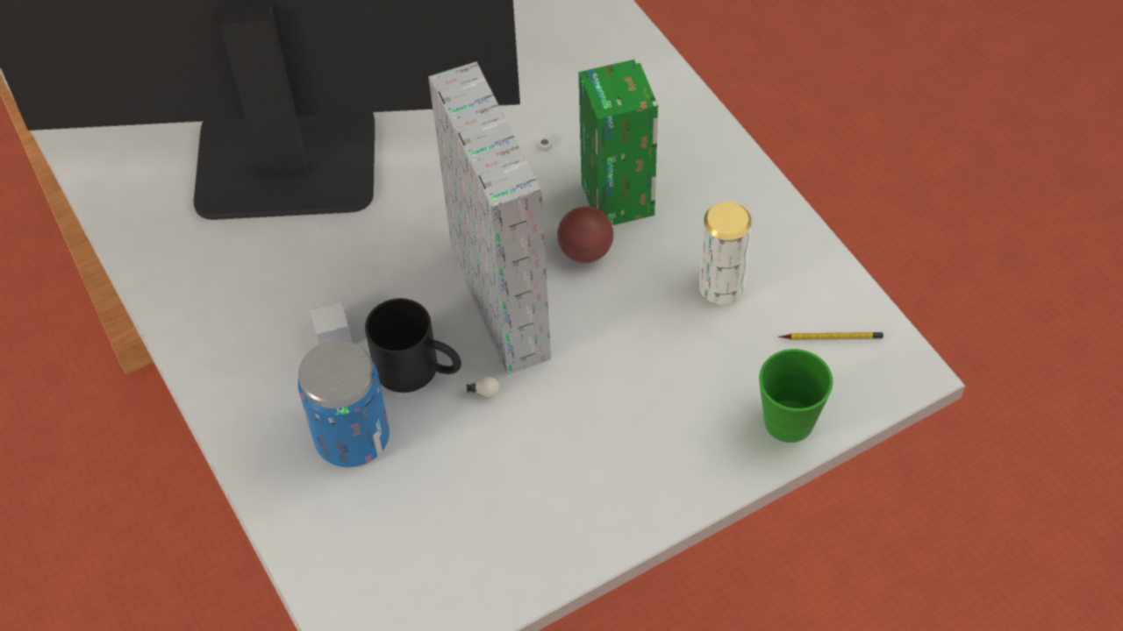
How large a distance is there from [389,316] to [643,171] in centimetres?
34.1

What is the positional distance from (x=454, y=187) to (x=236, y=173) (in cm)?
37.2

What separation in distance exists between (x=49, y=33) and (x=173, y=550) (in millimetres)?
1000

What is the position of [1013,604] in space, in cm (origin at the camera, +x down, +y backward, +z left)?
(43.4, -254.5, -67.9)

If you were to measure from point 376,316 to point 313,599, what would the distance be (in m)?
0.32

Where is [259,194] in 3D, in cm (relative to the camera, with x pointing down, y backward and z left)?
(-14.9, -207.3, 37.0)

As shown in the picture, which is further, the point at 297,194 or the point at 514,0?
the point at 514,0

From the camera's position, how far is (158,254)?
6.682 ft

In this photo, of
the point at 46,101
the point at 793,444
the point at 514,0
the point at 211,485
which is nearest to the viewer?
the point at 793,444

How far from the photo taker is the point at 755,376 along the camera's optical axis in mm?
1916

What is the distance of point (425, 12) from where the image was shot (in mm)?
1902

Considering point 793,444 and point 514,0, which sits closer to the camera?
point 793,444

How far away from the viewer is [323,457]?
1.86m

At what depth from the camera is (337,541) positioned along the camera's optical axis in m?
1.81

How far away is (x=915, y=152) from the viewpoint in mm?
3047

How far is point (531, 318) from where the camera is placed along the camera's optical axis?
1.85 meters

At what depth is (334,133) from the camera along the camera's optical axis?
2125mm
